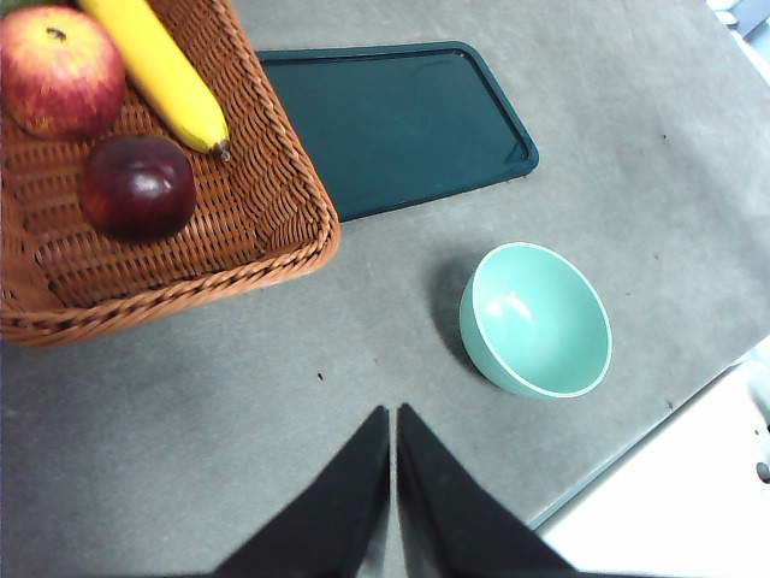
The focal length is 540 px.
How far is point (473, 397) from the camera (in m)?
0.410
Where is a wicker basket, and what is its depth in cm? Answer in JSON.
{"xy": [271, 230], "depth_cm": 37.3}
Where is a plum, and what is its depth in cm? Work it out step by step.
Location: (138, 186)
Opposite edges: (133, 135), (141, 242)
Size in pixels = √((141 − 133)² + (242 − 135)²) = 107 px
Actual size ≈ 6.1 cm
Depth = focal length × actual size / size in pixels = 540 × 6.1 / 107 = 30.8 cm
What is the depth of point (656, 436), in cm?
46.5
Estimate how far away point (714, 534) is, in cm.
44.3
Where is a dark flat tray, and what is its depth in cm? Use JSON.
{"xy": [391, 121], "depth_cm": 49.1}
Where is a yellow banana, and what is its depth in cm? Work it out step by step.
Location: (160, 71)
Opposite edges: (138, 89), (184, 56)
Size in pixels = √((184 − 138)² + (89 − 56)²) = 57 px
Actual size ≈ 3.7 cm
Depth = focal length × actual size / size in pixels = 540 × 3.7 / 57 = 35.1 cm
